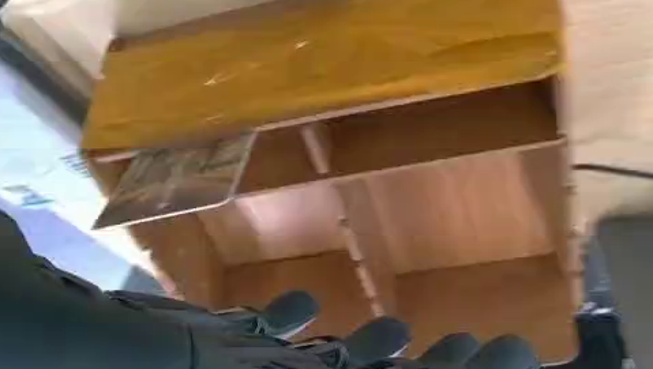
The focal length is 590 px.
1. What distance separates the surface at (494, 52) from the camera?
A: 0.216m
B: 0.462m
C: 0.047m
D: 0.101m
A
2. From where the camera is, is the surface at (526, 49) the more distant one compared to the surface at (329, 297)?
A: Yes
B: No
B
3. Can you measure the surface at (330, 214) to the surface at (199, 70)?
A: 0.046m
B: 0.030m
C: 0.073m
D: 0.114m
D
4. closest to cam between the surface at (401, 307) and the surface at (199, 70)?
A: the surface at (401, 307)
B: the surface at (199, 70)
B
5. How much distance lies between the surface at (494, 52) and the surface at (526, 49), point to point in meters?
0.012m
